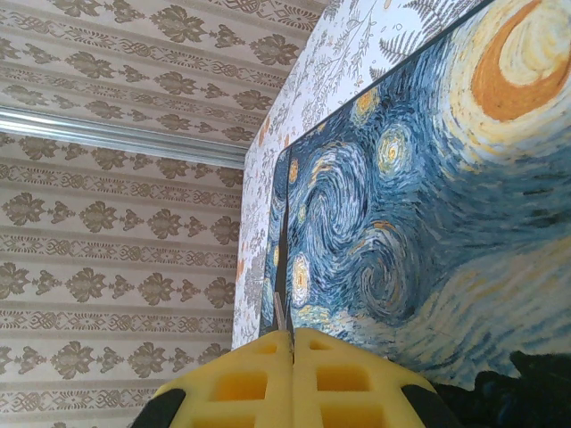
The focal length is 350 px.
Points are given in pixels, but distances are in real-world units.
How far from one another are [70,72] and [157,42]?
0.633 ft

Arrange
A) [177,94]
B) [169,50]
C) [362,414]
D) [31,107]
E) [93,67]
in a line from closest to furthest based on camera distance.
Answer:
[362,414], [169,50], [93,67], [177,94], [31,107]

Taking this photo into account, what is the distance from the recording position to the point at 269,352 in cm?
7.9

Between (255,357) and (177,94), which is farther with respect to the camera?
(177,94)

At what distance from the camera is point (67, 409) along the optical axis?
644 millimetres

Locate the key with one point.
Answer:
(283,319)

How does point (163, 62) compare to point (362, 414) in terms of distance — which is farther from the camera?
point (163, 62)

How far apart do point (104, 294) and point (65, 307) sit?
0.237 ft

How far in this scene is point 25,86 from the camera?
0.623 meters

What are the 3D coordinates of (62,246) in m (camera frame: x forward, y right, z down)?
(0.701, -0.459, 0.067)

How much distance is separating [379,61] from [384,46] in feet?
0.033

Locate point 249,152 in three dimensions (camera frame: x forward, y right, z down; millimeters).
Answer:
(734, -81, -128)

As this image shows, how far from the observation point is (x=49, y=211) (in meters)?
0.708

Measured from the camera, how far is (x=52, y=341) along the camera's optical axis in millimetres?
660

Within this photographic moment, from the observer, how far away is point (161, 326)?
2.379ft

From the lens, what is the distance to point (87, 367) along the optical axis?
0.669m

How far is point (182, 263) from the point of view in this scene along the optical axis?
76.7 centimetres

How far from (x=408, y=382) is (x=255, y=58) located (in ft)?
1.793
